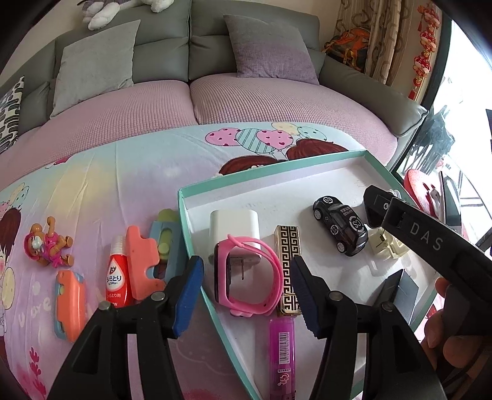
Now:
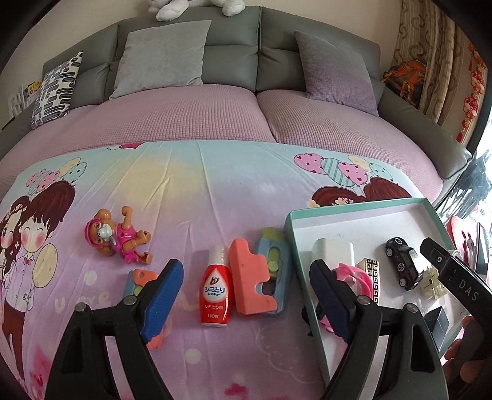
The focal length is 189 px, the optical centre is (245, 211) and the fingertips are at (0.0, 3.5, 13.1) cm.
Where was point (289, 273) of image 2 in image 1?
[182, 254]
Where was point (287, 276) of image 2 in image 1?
[179, 257]
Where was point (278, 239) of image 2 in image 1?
[171, 220]
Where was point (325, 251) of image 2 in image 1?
[217, 224]
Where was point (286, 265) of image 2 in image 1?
[177, 246]
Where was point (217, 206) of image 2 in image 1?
[123, 199]
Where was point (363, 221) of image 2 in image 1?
[282, 185]
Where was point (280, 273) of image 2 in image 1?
[170, 255]
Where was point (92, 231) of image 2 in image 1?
[29, 245]
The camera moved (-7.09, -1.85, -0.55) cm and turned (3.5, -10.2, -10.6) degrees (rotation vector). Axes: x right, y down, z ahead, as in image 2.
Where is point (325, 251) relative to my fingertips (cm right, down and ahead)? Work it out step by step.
In image 1: (217, 224)
Lens distortion: too large to triangulate
Estimated depth ≈ 15.8 cm
Right of the camera ≈ 7.3 cm
Down from the camera ≈ 3.6 cm
From the fingertips = (right, down, depth) − fingertips = (7.3, 3.6, 15.8) − (0.0, 3.5, 13.1) = (7.3, 0.1, 2.7) cm
Between the fingers? no
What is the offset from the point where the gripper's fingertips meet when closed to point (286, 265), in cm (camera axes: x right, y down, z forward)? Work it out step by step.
In image 1: (177, 246)
Lens distortion: small
With the camera's turn undone = (177, 246) rotated by (-3.5, 10.2, 10.6) degrees = (206, 246)
Disparity in x = 206 − 286 = -80 px
Pixels from centre = 206 − 245 = -39 px
Depth = (focal length × move right − pixels from centre × move ahead) / disparity = (189 × (-7.09) − (-39) × (-0.55)) / (-80) = (-1340.01 − 21.45) / (-80) = -1361.46 / (-80) = 17.0 cm
Right of the camera ≈ 3.9 cm
Down from the camera ≈ 5.1 cm
From the fingertips = (right, down, depth) − fingertips = (3.9, 5.1, 17.0) − (0.0, 3.5, 13.1) = (3.9, 1.6, 3.9) cm
Between the fingers? no
